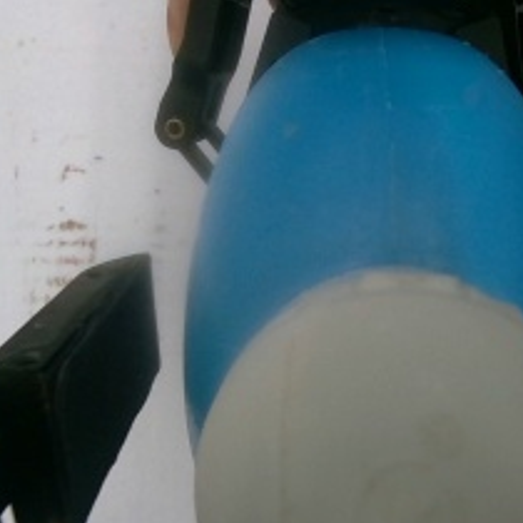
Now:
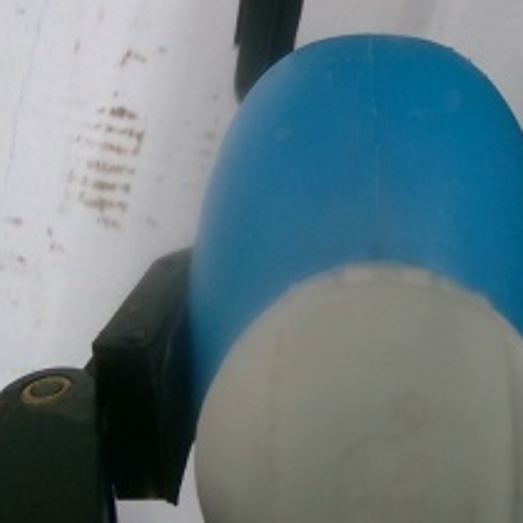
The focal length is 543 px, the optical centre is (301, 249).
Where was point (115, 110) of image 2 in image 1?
[64, 224]
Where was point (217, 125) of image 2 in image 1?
[165, 217]
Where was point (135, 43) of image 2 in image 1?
[72, 157]
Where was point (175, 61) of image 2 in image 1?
[112, 165]
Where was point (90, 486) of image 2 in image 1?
on the gripper
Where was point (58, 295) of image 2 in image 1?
hidden
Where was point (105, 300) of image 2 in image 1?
hidden
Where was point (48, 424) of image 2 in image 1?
on the gripper
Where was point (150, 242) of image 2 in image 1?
hidden
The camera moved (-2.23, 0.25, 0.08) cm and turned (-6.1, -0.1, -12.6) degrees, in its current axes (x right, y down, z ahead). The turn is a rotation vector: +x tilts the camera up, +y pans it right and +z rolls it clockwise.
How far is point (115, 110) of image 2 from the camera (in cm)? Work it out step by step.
Match in image 1: (64, 224)
Lens distortion: small
Without the rotation = (64, 224) rotated by (6.1, 0.1, 12.6) degrees = (79, 114)
Parallax in x = 79 - 115 = -36 px
Pixels from centre = 79 - 301 = -222 px
Depth = (focal length * move right - pixels from centre * move ahead) / parallax = (543 * (-2.23) - (-222) * 0.08) / (-36) = (-1210.89 - (-17.76)) / (-36) = -1193.13 / (-36) = 33.1 cm
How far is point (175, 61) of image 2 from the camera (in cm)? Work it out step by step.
Match in image 1: (112, 165)
Lens distortion: small
Without the rotation = (112, 165) rotated by (6.1, 0.1, 12.6) degrees = (138, 65)
Parallax in x = 138 - 175 = -37 px
Pixels from centre = 138 - 301 = -163 px
Depth = (focal length * move right - pixels from centre * move ahead) / parallax = (543 * (-2.23) - (-163) * 0.08) / (-37) = (-1210.89 - (-13.04)) / (-37) = -1197.85 / (-37) = 32.4 cm
